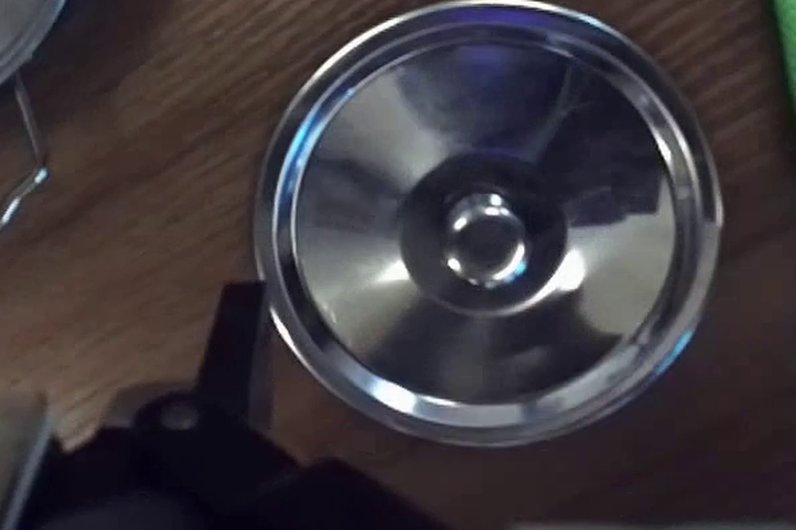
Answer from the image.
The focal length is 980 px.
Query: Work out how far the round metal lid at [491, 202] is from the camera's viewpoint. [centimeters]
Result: 20.5 cm
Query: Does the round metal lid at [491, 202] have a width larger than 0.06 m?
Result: yes
